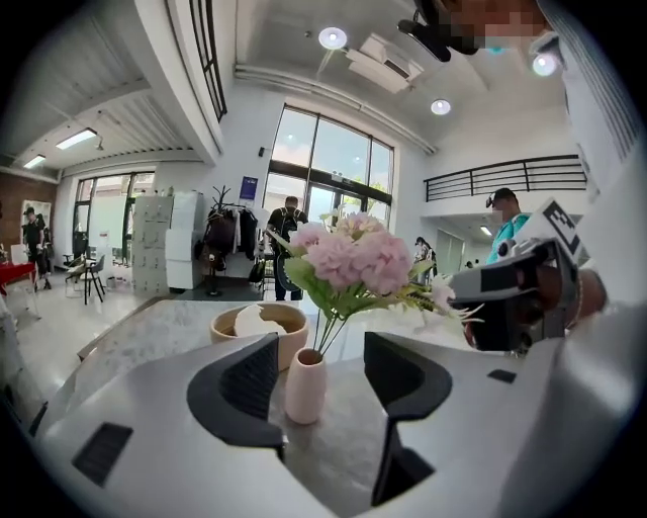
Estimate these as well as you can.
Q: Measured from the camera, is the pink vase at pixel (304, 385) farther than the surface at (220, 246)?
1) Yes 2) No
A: 2) No
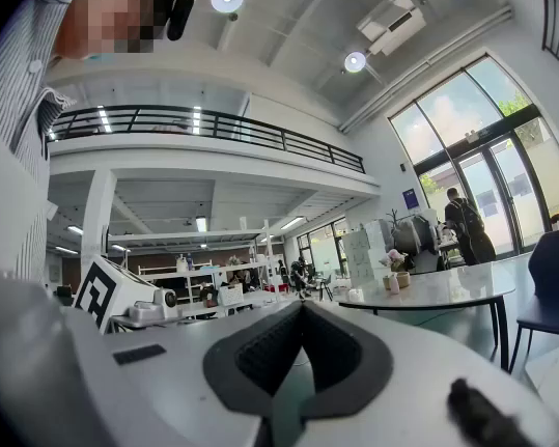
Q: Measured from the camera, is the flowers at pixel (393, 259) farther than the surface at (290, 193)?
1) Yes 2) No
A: 2) No
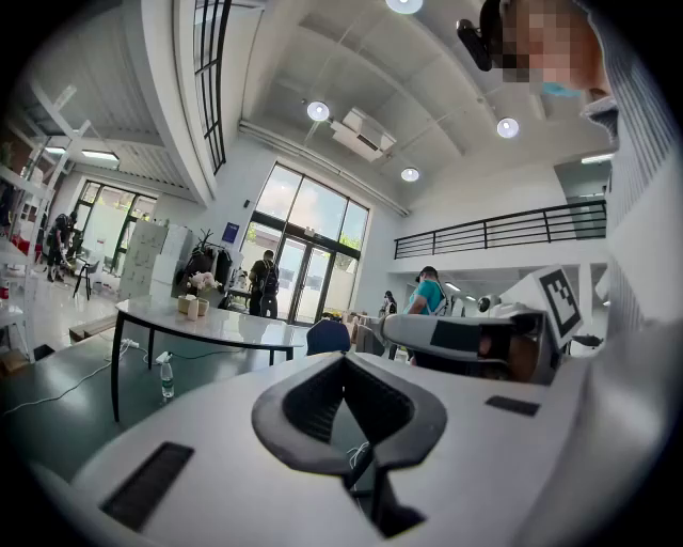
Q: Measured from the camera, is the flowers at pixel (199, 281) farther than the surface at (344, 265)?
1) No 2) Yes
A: 1) No
